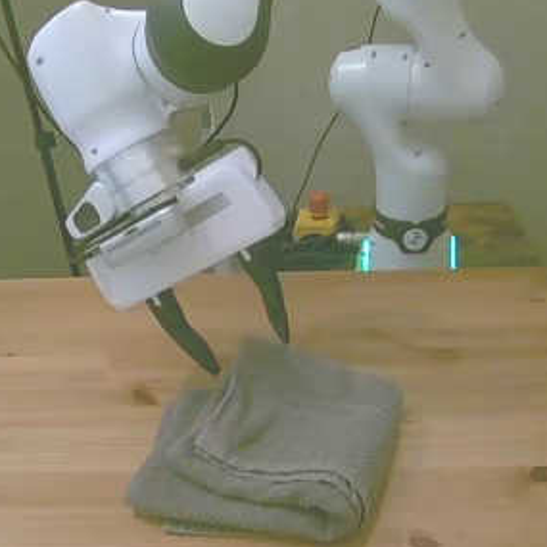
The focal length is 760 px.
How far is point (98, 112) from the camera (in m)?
0.65
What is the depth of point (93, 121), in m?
0.65
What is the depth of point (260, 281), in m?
0.70
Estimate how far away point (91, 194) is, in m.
0.68
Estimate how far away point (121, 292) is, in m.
0.74
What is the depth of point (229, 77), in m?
0.62
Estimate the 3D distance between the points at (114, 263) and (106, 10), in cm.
22.7
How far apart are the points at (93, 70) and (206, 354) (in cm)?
28.2
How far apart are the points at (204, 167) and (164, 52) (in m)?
0.11
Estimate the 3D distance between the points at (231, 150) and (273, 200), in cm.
5.7
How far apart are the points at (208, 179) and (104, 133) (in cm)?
9.6
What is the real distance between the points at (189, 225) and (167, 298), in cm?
8.4
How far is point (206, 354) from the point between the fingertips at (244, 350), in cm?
4.1
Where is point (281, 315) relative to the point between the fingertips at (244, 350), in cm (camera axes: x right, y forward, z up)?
3.6, -2.0, 3.4
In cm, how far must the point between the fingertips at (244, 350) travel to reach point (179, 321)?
6.9
